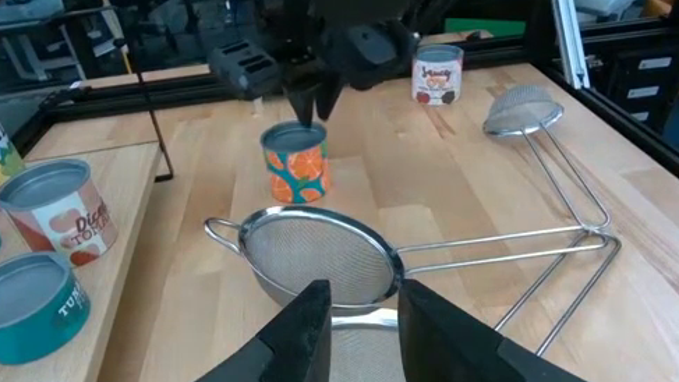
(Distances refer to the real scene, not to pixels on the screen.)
spatial distance pixel 45,215 to pixel 417,159: 13.8 inches.
pixel 45,215 camera distance: 11.6 inches.
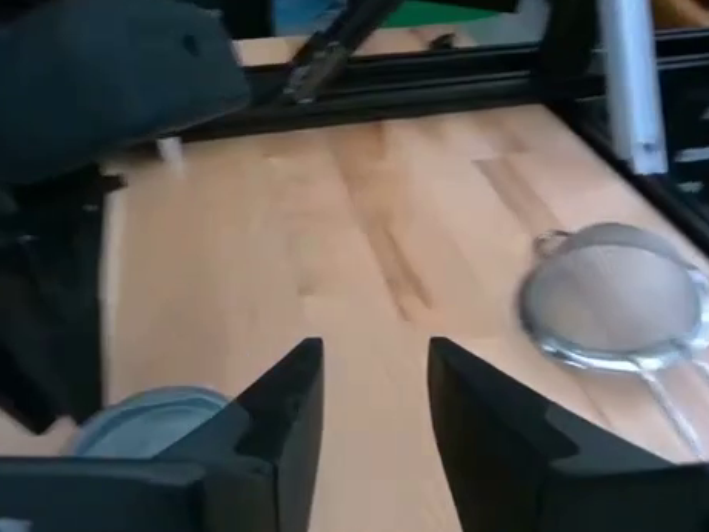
spatial distance pixel 154,128 to pixel 53,288: 2.7 inches.
pixel 543,243 camera distance: 11.6 inches.
